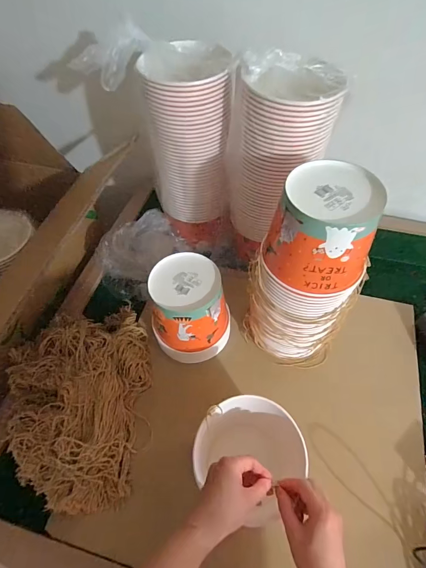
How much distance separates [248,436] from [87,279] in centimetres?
51.2

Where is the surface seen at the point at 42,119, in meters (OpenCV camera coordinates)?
(-0.557, -0.536, 1.088)

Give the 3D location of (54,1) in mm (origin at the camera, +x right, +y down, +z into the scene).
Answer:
(-462, -826, 974)

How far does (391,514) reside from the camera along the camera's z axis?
0.538 meters

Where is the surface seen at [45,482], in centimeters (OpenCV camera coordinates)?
(-27.4, 32.5, 54.7)

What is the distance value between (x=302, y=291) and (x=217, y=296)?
0.150 m

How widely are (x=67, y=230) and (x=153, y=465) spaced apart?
0.563m

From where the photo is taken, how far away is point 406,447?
59.3cm

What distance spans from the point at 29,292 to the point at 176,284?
0.368 m

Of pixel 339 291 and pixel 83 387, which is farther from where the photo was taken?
pixel 83 387

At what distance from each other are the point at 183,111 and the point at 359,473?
69.1cm

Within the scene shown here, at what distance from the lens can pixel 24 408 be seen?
618mm

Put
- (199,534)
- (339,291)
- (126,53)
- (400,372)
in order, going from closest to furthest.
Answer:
(199,534) → (339,291) → (126,53) → (400,372)

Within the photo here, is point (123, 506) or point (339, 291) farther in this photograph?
point (123, 506)

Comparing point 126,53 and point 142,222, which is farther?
point 142,222

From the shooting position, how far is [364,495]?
55.8 cm

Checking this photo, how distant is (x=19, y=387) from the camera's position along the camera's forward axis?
63.5 cm

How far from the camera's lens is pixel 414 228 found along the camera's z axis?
92.0 cm

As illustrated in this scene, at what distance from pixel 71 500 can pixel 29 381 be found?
0.741 feet

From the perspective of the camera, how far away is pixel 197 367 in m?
0.686

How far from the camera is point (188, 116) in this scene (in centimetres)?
57.0

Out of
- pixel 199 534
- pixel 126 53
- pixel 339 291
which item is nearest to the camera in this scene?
pixel 199 534

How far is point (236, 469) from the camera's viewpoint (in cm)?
41.1
